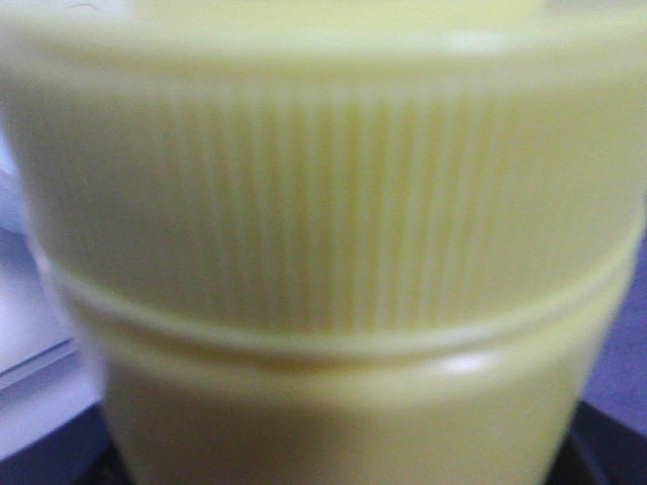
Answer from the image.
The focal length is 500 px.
Operator: how far away is the point at (x=332, y=468) from the camera in this shot
Answer in mm.
Robot: 94mm from the camera.
Operator: What's the z-distance of the point at (x=133, y=104) from the camera in mm?
Robot: It's roughly 132mm from the lens.
Operator: Is the point at (x=99, y=161) more in the foreground than the point at (x=215, y=431)? Reply YES or NO.
Robot: NO.
